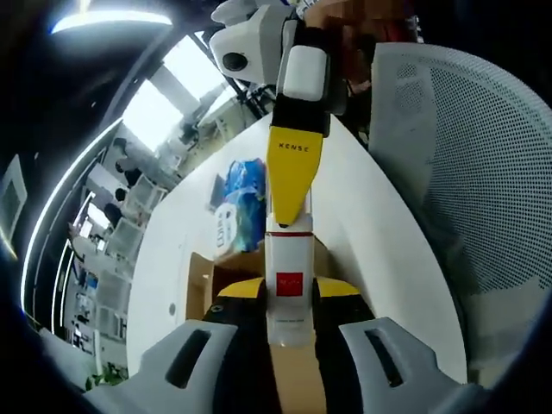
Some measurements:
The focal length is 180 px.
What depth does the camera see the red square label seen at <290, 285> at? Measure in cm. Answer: Approx. 9.9 cm.
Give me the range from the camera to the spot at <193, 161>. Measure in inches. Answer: Approx. 144.7 in.
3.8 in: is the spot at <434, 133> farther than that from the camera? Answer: Yes.
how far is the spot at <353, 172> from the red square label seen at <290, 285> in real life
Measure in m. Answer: Approx. 0.274 m.
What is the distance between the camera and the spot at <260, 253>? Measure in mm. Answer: Approx. 238 mm.
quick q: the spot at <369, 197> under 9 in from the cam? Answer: No.
